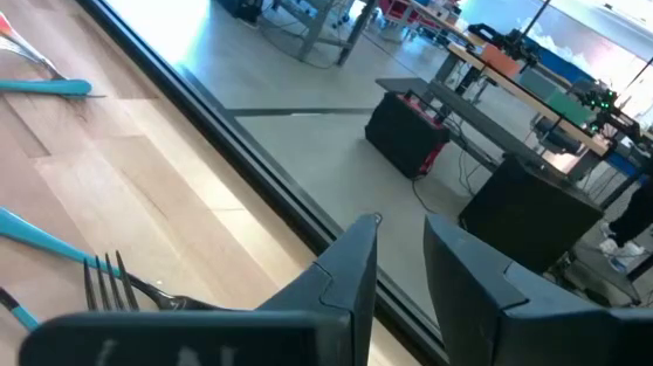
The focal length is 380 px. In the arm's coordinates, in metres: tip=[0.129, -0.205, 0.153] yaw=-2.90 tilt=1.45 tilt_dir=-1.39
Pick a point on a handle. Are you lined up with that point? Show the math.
Handle: at (66, 88)
Where the gripper would land if lowered straight down: below the image
Gap right in the image ≈ -0.225 m
Gap up in the image ≈ 0.227 m
Image right, in the arm's axes = (cos(yaw), sin(yaw)) = (cos(-2.90), sin(-2.90)) = (-0.971, -0.239)
Image up, in the arm's axes = (-sin(yaw), cos(yaw)) = (0.239, -0.971)
Move = gap right × image right + gap up × image up = -0.225 × (-0.971, -0.239) + 0.227 × (0.239, -0.971) = (0.273, -0.167) m
Goal = tip + move = (0.129, -0.205) + (0.273, -0.167) = (0.402, -0.372) m
Distance to move = √(0.273² + (-0.167)²) = 0.320 m
Lined up (within 0.02 m)? 0.320 ≥ 0.02, so no
